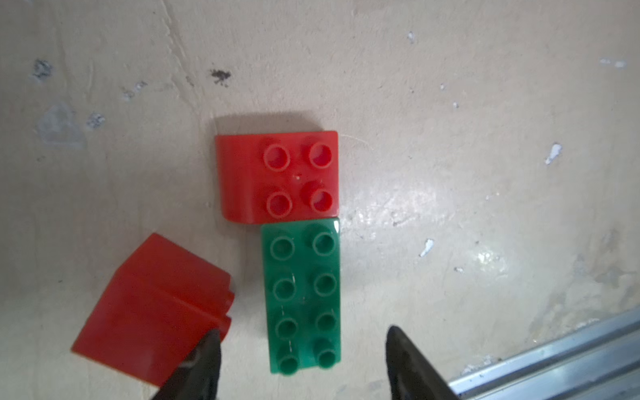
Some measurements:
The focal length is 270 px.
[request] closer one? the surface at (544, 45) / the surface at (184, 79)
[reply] surface at (184, 79)
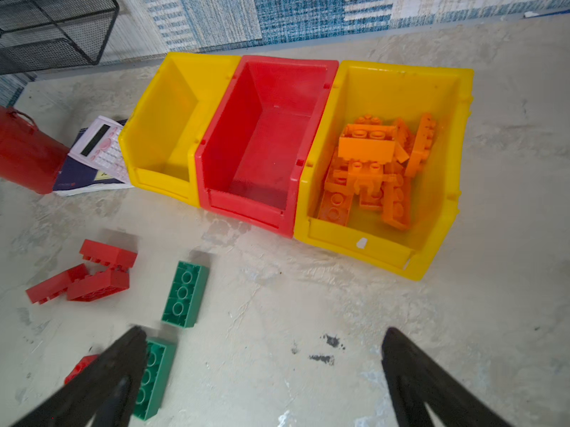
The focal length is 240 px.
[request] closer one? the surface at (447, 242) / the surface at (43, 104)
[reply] surface at (447, 242)
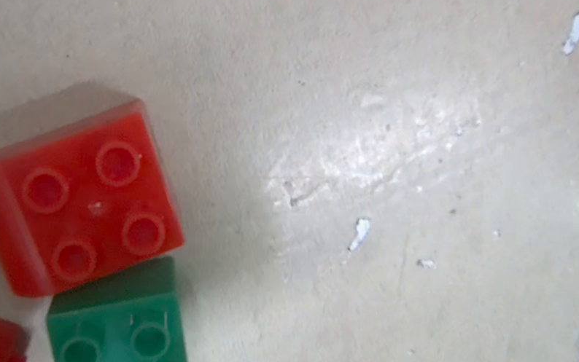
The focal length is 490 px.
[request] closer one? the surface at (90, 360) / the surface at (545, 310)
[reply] surface at (90, 360)
